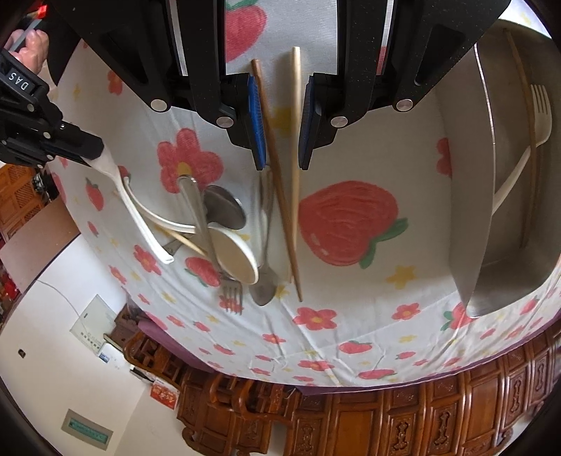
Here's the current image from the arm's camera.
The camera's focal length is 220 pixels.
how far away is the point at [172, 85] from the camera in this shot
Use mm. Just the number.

58

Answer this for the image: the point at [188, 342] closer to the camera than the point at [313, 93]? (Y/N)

N

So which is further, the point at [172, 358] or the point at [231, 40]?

point at [172, 358]

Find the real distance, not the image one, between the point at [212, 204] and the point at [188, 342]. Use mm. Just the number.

456

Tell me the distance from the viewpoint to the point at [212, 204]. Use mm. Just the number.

159

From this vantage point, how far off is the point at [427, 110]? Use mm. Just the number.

95

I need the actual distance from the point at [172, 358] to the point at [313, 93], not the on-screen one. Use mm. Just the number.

1563

